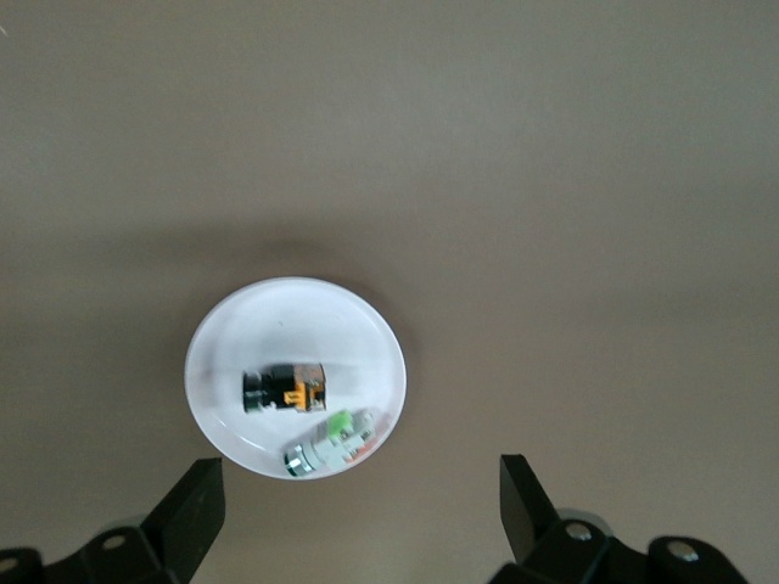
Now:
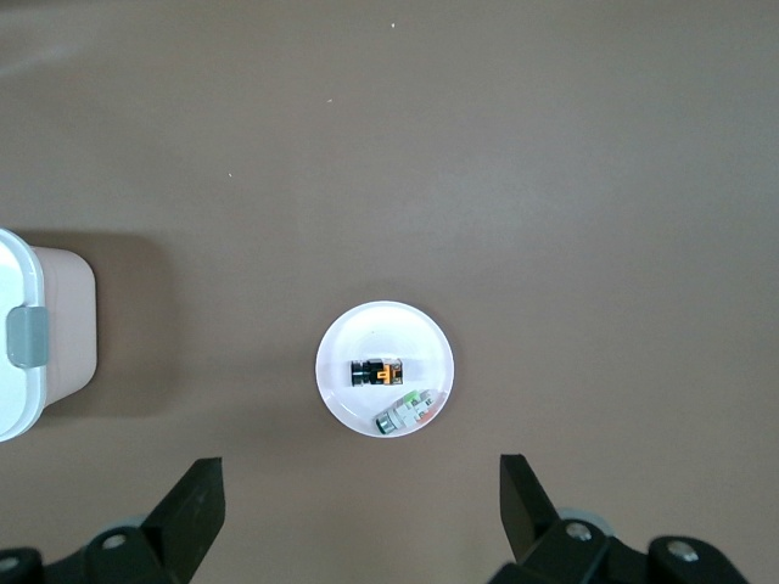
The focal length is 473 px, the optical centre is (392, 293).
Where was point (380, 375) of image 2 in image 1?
[290, 397]
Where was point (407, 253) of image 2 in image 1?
[338, 197]
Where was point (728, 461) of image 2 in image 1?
[754, 494]
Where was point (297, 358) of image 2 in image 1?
[157, 360]
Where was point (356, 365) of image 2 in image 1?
[251, 380]
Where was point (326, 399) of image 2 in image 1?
[205, 427]
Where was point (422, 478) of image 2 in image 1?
[353, 525]
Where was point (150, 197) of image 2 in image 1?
out of view
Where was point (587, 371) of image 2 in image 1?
[595, 383]
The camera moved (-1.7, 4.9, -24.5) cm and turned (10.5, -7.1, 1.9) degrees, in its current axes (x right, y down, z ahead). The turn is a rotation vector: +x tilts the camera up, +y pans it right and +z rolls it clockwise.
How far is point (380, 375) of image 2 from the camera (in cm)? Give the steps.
Match in image 1: (290, 397)
Lens distortion: small
Corrected for the turn = (290, 397) rotated by (-10.5, 7.1, -1.9) degrees = (351, 492)
Shift in y = 492 - 375 = 117 px
Pixels from centre = 492 - 293 = 199 px
Depth = (focal length * move down - pixels from centre * move ahead) / shift = (473 * 4.9 - 199 * (-24.5)) / 117 = (2317.7 - (-4875.5)) / 117 = 7193.2 / 117 = 61.5 cm
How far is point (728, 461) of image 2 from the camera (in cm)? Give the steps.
Match in image 1: (754, 494)
Lens distortion: small
Corrected for the turn = (754, 494) rotated by (-10.5, 7.1, -1.9) degrees = (917, 624)
Shift in x = 917 - 728 = 189 px
Pixels from centre = 917 - 392 = 525 px
Depth = (focal length * move right - pixels from centre * move ahead) / shift = (473 * (-1.7) - 525 * (-24.5)) / 189 = (-804.1 - (-12862.5)) / 189 = 12058.4 / 189 = 63.8 cm
